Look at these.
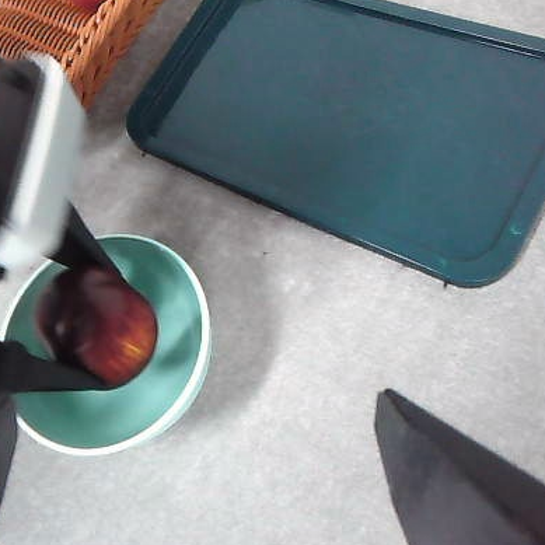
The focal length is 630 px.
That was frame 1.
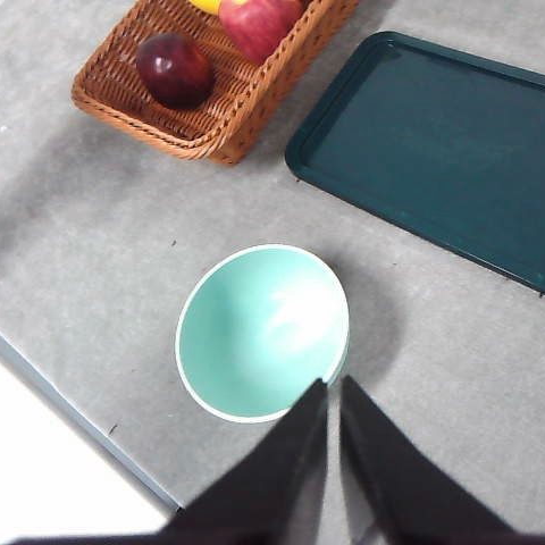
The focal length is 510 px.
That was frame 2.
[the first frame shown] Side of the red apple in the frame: left.
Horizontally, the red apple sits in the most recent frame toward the left.
